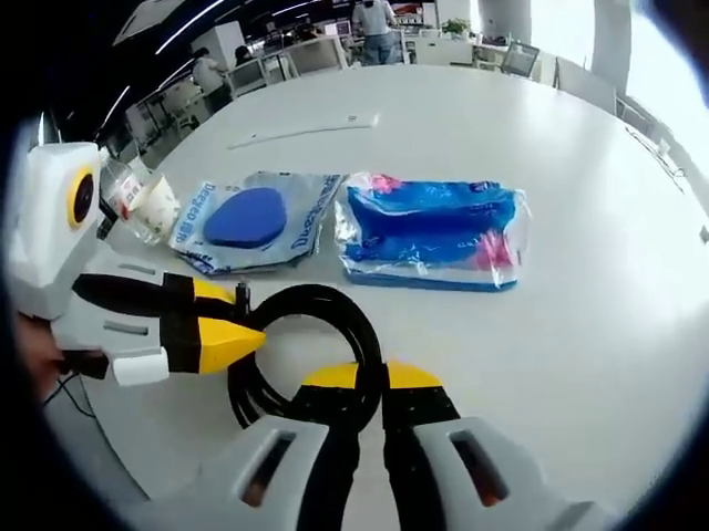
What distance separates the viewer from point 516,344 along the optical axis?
0.123 meters

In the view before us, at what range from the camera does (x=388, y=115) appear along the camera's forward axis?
324mm

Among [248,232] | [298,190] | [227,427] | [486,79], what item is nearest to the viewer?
[227,427]

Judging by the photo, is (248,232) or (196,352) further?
(248,232)

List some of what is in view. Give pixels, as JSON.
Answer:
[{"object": "cable", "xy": [321, 313]}]

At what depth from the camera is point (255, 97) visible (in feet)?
2.109

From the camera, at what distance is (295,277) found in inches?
6.94

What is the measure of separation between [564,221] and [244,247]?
31.1 centimetres

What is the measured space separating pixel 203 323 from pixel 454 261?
0.523ft

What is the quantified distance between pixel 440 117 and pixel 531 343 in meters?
0.329

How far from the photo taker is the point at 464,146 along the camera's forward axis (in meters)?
0.249

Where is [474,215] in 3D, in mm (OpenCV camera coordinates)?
(76, -30, 152)

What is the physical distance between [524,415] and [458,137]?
30.8 centimetres

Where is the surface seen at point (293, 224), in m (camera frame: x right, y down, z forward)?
(-0.063, -0.028, 0.193)

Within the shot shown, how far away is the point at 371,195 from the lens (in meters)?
0.177

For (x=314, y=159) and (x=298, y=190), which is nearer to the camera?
(x=298, y=190)

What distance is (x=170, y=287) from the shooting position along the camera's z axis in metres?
0.104

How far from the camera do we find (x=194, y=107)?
2.562 meters
